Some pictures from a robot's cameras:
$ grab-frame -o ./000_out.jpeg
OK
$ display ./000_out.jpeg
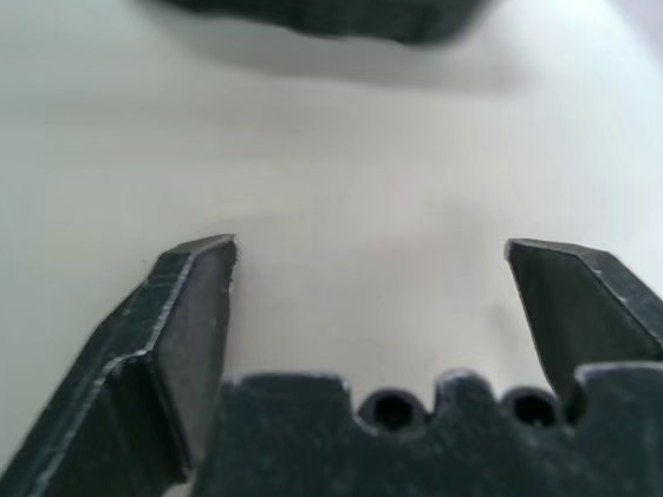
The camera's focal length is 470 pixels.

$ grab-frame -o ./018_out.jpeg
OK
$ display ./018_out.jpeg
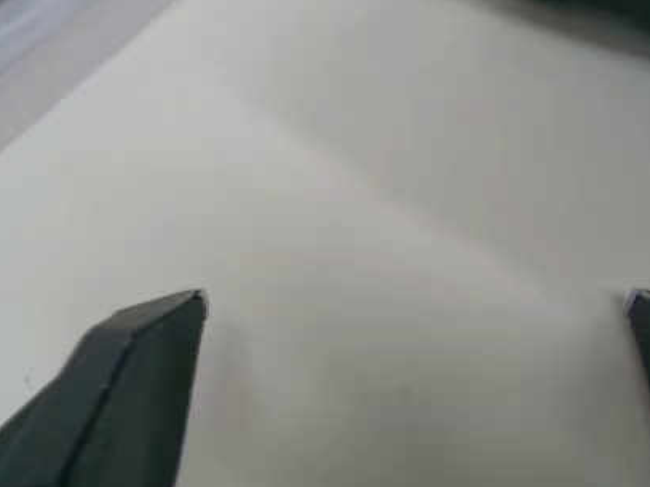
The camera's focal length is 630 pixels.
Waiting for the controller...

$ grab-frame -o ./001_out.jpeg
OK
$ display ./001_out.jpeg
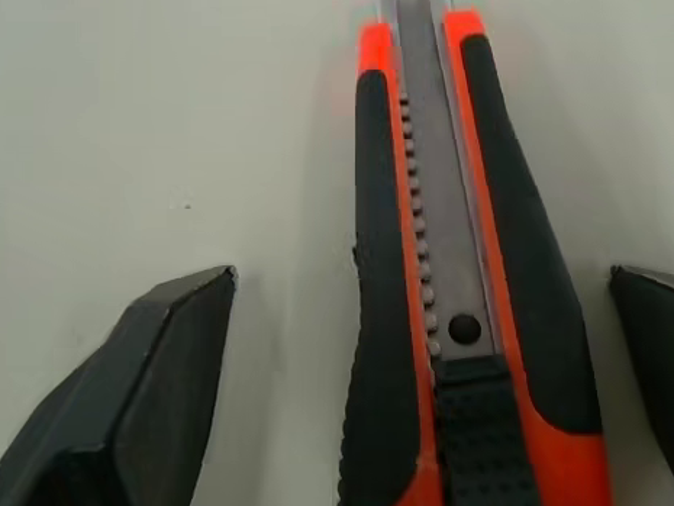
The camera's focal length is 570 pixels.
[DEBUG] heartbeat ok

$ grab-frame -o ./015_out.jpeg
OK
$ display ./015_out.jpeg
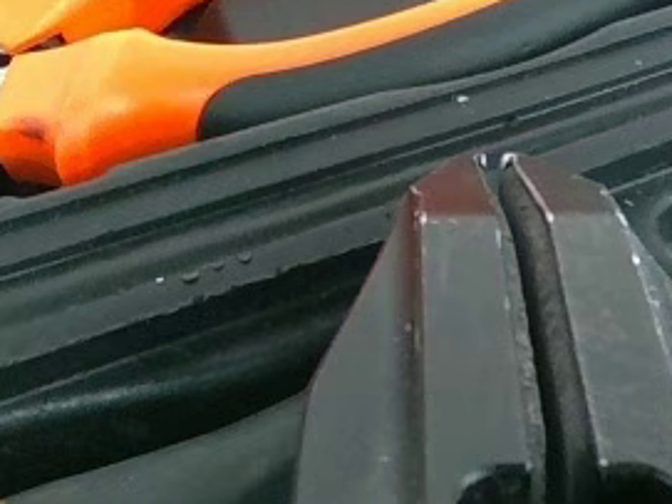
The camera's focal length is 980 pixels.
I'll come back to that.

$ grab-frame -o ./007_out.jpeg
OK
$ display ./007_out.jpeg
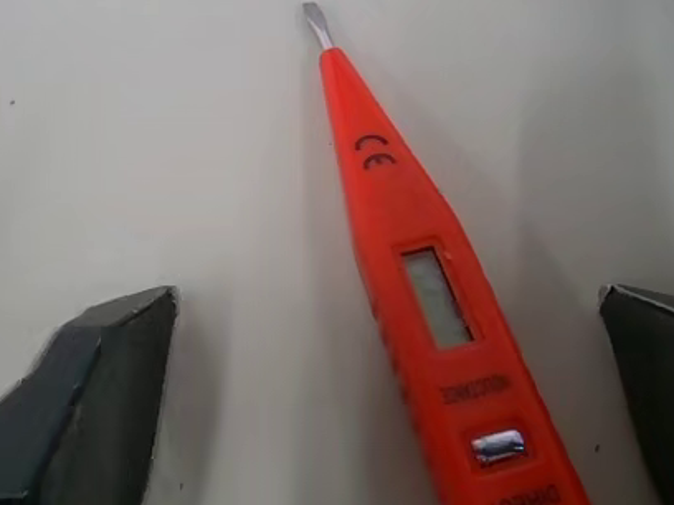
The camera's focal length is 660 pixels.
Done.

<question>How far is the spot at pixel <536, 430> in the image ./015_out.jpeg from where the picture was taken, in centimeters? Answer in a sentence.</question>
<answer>The estimated depth of the spot at pixel <536, 430> in the image ./015_out.jpeg from the camera is 6.3 cm.</answer>
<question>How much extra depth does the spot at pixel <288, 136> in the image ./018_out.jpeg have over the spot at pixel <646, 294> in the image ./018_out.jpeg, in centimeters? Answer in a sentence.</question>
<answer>Taking the spot at pixel <646, 294> in the image ./018_out.jpeg as the reference, the spot at pixel <288, 136> in the image ./018_out.jpeg is farther away by 6.0 cm.</answer>
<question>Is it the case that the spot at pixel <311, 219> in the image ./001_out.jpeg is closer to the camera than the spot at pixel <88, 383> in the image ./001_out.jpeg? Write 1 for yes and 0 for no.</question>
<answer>0</answer>
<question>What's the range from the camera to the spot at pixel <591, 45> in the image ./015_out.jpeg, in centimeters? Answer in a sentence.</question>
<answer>Looking through the camera, the spot at pixel <591, 45> in the image ./015_out.jpeg is about 12.3 cm away.</answer>
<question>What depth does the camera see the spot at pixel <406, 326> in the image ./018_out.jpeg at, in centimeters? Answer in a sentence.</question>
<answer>The spot at pixel <406, 326> in the image ./018_out.jpeg lies at roughly 10.6 cm from the camera.</answer>
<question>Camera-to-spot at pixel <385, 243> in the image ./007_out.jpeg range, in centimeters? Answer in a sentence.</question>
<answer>From where the picture was taken, the spot at pixel <385, 243> in the image ./007_out.jpeg is about 9.8 cm away.</answer>
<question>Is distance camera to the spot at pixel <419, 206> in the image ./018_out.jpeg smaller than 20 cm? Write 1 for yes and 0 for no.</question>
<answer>1</answer>
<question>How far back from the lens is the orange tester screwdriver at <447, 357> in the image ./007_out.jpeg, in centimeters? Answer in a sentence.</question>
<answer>The distance from the camera to the orange tester screwdriver at <447, 357> in the image ./007_out.jpeg comes out to 8.7 cm.</answer>
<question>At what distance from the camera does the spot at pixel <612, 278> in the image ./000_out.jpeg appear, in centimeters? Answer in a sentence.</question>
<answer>Seen from the camera, the spot at pixel <612, 278> in the image ./000_out.jpeg lies at a depth of 7.0 cm.</answer>
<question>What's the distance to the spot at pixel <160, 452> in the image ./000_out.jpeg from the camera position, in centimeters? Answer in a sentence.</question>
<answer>The z-distance from the camera to the spot at pixel <160, 452> in the image ./000_out.jpeg is 6.6 cm.</answer>
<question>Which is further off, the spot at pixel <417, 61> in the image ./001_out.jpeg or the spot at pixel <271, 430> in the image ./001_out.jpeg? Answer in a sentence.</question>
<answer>Of the two, the spot at pixel <417, 61> in the image ./001_out.jpeg and the spot at pixel <271, 430> in the image ./001_out.jpeg, the farther is the spot at pixel <417, 61> in the image ./001_out.jpeg.</answer>
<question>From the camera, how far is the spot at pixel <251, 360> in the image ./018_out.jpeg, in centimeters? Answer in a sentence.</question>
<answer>From the lens, the spot at pixel <251, 360> in the image ./018_out.jpeg is about 11.1 cm away.</answer>
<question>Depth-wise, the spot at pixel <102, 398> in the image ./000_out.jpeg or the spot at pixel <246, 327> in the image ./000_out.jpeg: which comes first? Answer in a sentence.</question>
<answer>Of the two, the spot at pixel <102, 398> in the image ./000_out.jpeg and the spot at pixel <246, 327> in the image ./000_out.jpeg, the one nearest the camera is the spot at pixel <102, 398> in the image ./000_out.jpeg.</answer>
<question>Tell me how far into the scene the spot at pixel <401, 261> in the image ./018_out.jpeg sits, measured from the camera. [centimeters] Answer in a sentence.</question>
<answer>The depth of the spot at pixel <401, 261> in the image ./018_out.jpeg is 11.6 cm.</answer>
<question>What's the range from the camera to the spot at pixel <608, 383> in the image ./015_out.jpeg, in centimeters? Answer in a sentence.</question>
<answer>From where the picture was taken, the spot at pixel <608, 383> in the image ./015_out.jpeg is about 6.3 cm away.</answer>
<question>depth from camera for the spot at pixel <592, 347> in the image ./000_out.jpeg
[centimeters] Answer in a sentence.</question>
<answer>The spot at pixel <592, 347> in the image ./000_out.jpeg lies at roughly 7.2 cm from the camera.</answer>
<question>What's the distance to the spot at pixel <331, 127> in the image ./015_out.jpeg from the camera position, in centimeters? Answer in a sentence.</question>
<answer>Looking through the camera, the spot at pixel <331, 127> in the image ./015_out.jpeg is about 11.4 cm away.</answer>
